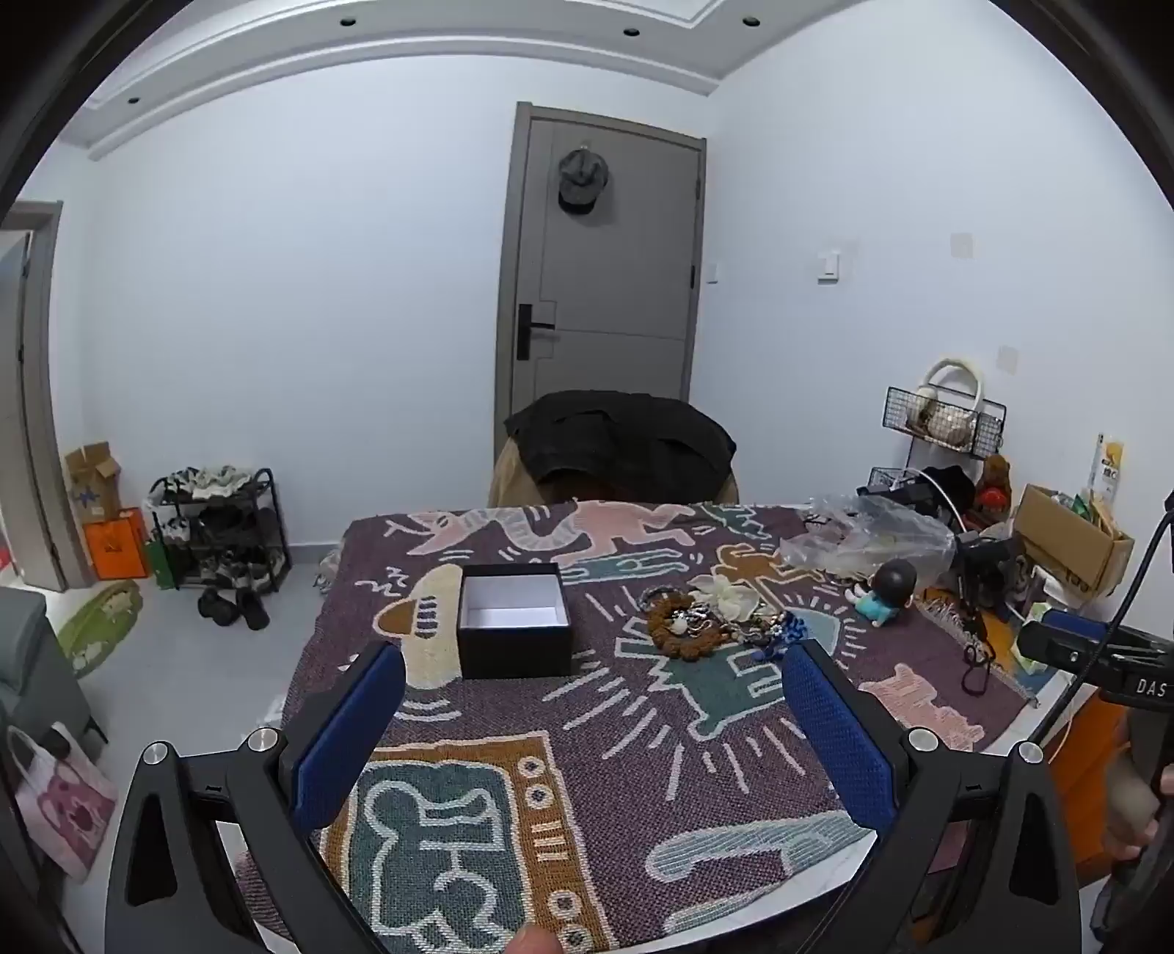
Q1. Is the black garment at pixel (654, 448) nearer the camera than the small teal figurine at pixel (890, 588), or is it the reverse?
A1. small teal figurine

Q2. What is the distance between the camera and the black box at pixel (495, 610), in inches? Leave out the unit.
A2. 17.2

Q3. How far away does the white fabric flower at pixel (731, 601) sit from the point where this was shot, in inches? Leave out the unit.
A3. 19.9

